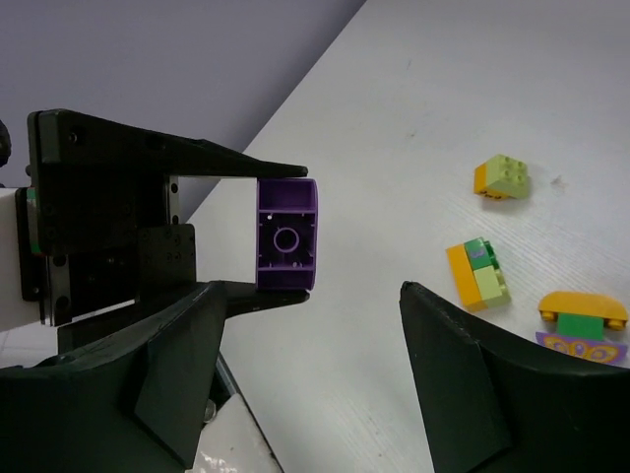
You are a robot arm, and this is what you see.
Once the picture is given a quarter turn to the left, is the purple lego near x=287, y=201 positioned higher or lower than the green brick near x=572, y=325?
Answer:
lower
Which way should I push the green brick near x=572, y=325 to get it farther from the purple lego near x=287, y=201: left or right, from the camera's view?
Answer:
right
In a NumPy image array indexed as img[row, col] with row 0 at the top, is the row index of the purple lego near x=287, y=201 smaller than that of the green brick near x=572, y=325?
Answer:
yes
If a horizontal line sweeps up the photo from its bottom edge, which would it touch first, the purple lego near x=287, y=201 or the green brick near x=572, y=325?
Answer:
the green brick
